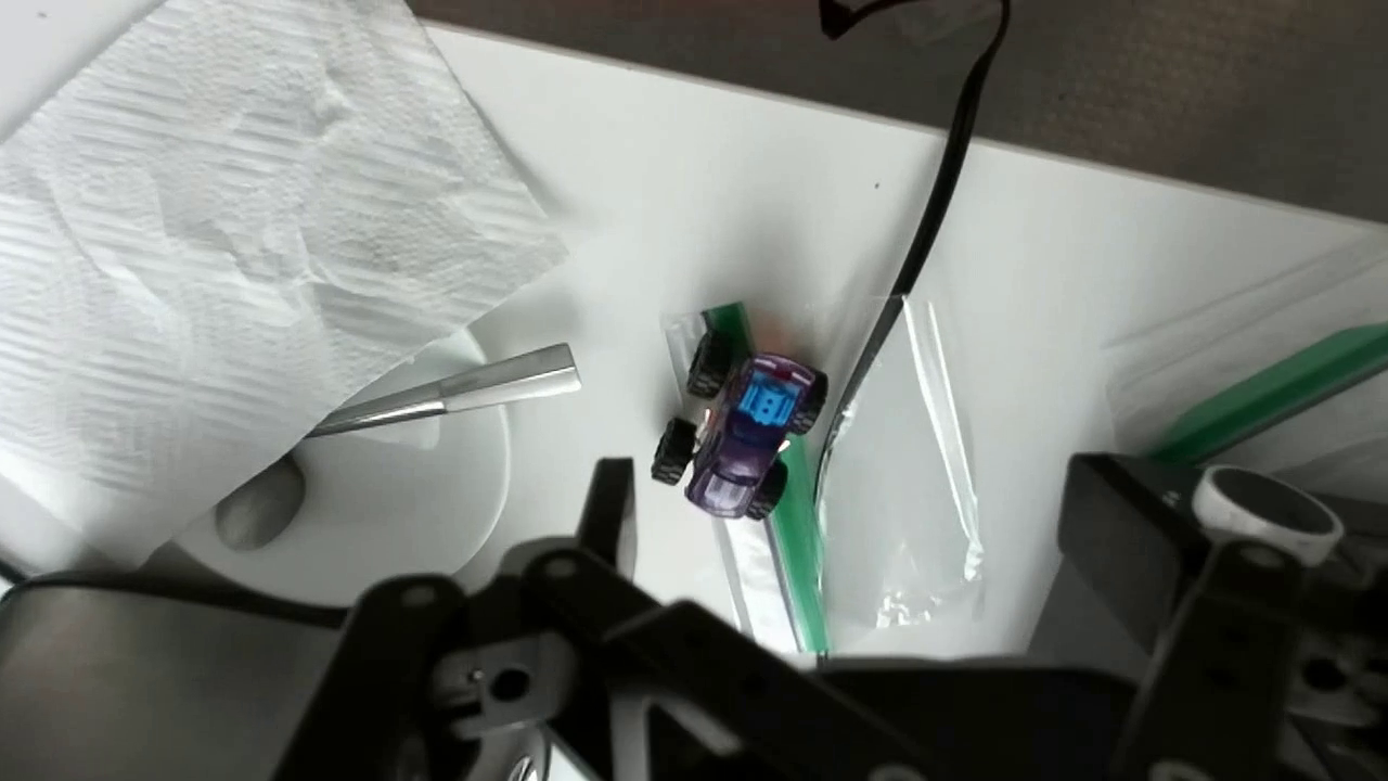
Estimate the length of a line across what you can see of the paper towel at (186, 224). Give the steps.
Actual size ≈ 15.5 cm
Endpoints: (78, 70), (323, 417)
Apparent size = √((323 - 78)² + (417 - 70)²) = 425 px
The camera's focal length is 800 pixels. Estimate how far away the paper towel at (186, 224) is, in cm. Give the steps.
Distance = focal length · actual size / apparent size = 800 · 15.5 / 425 = 29.2 cm
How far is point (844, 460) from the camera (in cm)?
34.1
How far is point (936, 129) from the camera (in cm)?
29.5
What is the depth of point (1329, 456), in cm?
32.9
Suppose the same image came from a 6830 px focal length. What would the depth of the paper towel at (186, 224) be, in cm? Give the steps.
Distance = focal length · actual size / apparent size = 6830 · 15.5 / 425 = 249.1 cm
